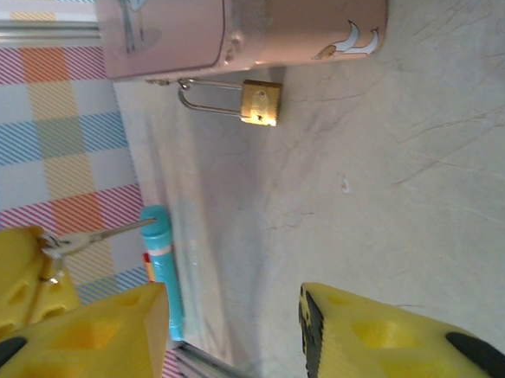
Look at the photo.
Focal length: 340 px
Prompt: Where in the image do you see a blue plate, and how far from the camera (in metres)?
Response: This image doesn't seem to have a blue plate in it.

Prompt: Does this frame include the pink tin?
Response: yes

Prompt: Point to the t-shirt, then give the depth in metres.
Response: The camera can't see the t-shirt from here.

